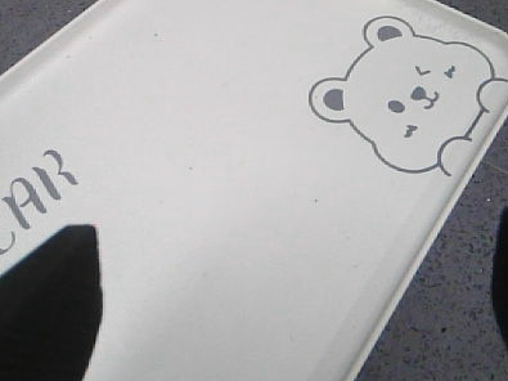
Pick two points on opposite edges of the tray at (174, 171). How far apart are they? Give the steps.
True size ≈ 26.5 cm
Edges: (6, 73), (396, 301)
Apparent size = sqrt((396 - 6)^2 + (301 - 73)^2) = 452 px
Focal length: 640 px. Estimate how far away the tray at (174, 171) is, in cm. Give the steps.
Distance from the camera = focal length * true size / apparent size = 640 * 26.5 / 452 = 37.5 cm
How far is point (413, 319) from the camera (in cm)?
32.0
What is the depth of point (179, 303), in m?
0.317
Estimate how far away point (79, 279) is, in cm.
10.8
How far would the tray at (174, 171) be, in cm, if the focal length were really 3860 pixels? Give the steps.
Distance from the camera = focal length * true size / apparent size = 3860 * 26.5 / 452 = 226.3 cm
